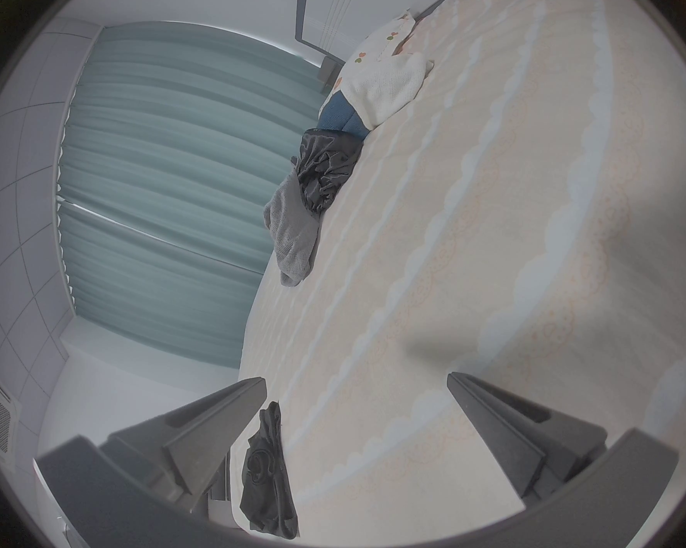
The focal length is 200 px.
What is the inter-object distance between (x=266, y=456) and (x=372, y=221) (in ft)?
1.307

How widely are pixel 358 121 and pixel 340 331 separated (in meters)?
0.345

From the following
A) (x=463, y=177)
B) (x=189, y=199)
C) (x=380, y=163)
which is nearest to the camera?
(x=463, y=177)

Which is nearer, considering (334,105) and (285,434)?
(285,434)

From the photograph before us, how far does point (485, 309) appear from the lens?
8.4 centimetres

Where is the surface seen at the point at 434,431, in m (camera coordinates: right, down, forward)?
(0.047, 0.083, 0.082)

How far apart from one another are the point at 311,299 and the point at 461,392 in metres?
0.259

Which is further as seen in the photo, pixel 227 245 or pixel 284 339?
pixel 227 245

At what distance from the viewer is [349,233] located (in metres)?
0.260

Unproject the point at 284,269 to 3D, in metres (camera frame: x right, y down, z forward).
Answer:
(-0.110, -0.009, 0.374)

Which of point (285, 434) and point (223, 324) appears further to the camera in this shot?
point (223, 324)

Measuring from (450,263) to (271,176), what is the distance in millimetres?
1576

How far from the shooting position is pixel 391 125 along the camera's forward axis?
255mm

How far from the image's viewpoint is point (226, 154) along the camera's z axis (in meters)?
1.202

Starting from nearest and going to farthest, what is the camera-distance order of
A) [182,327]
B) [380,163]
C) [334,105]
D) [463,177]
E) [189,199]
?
[463,177]
[380,163]
[334,105]
[189,199]
[182,327]

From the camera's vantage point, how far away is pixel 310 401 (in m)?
0.212

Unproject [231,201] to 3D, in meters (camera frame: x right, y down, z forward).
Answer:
(-0.864, -0.561, 1.393)

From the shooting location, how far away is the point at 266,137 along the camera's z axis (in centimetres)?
122.2

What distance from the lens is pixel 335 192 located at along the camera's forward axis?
1.226 ft

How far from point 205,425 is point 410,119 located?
32.0 cm

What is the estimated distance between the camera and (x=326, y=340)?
222 mm

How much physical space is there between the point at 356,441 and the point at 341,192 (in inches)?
14.12

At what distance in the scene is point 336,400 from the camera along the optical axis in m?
0.168
